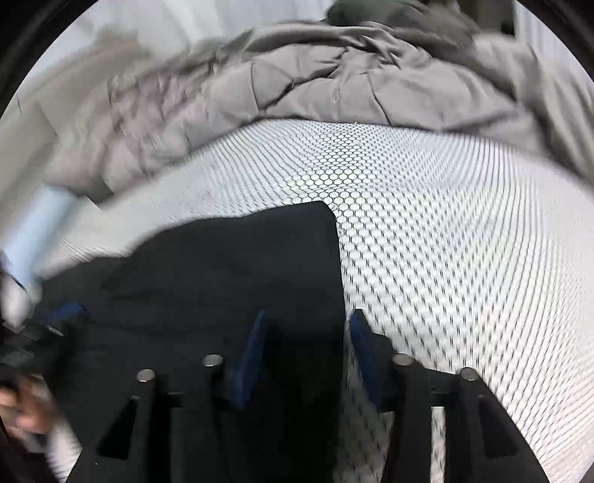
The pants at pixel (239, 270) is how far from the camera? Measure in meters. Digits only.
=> 0.14
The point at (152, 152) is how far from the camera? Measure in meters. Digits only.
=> 0.36
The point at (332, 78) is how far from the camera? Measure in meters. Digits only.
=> 0.32
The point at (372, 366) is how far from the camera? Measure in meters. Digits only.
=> 0.07
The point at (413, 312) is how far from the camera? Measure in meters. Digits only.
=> 0.13
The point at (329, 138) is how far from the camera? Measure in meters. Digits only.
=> 0.28
